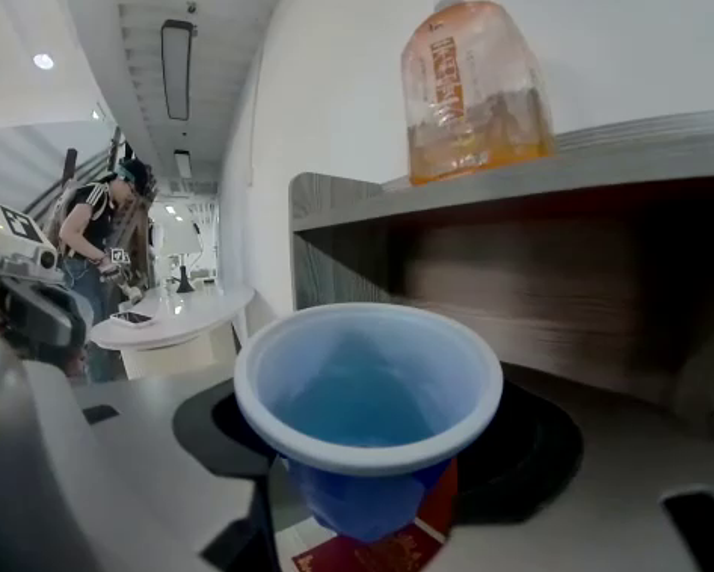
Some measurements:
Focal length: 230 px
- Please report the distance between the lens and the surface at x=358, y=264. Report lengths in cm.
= 27.6
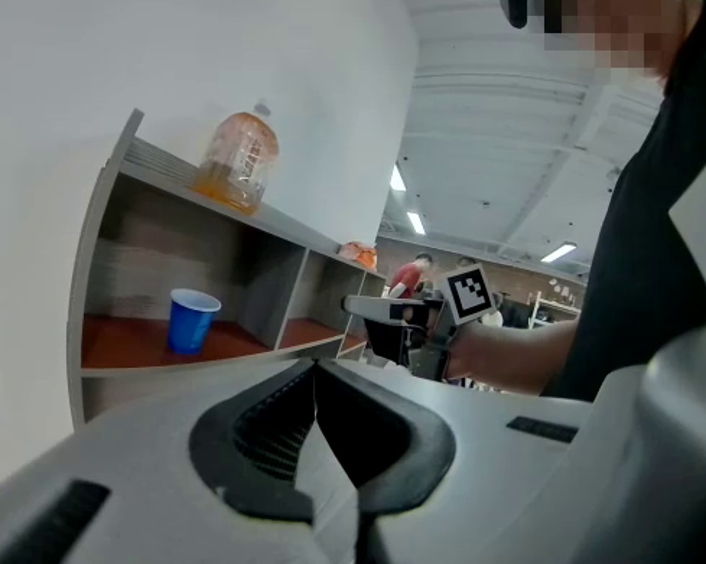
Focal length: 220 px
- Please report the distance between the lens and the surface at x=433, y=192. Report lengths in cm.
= 332.1
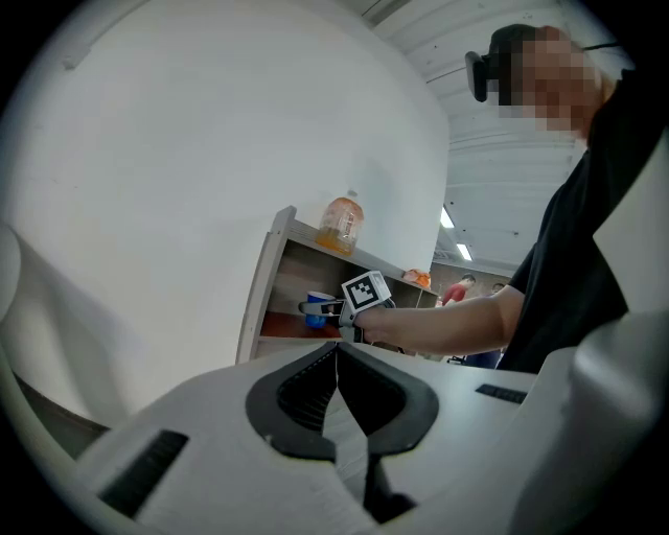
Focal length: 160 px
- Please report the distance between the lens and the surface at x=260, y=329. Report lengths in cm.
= 30.9
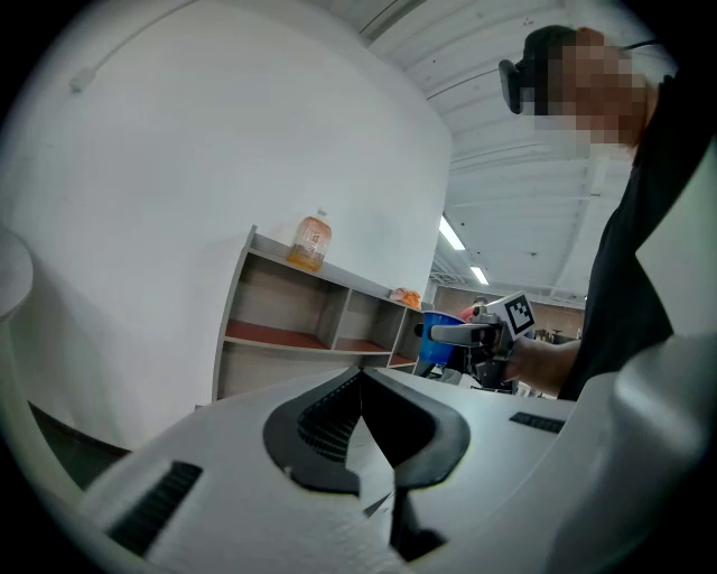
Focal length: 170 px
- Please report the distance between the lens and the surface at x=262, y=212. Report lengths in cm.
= 45.3
